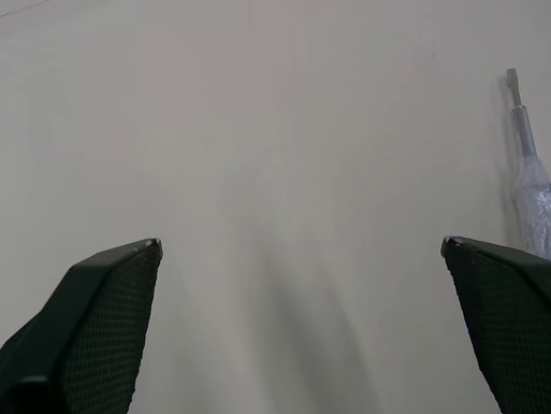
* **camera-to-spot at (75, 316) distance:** 6 cm.
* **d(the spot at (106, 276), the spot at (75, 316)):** 1 cm.
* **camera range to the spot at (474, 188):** 16 cm.
